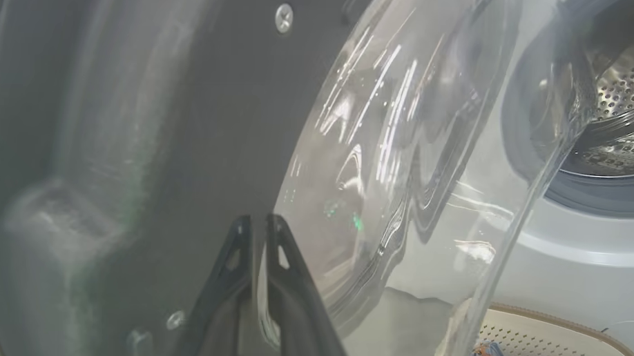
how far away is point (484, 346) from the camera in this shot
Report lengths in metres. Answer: 0.611 metres, roughly.
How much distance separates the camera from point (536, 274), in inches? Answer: I'd say 23.2 inches.
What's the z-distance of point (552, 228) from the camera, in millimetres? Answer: I'd say 556 millimetres.
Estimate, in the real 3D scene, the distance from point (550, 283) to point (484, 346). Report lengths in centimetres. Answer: About 15.0 centimetres, straight-line.
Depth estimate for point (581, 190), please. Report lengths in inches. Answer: I'd say 20.5 inches.
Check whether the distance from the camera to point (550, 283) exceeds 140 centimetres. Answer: No
